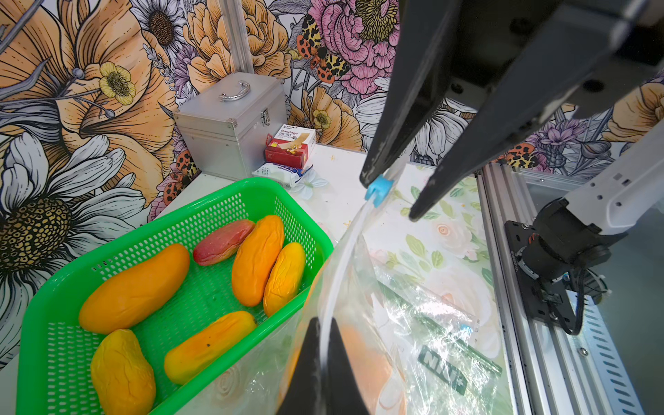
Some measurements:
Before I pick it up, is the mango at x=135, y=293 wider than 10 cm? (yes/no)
no
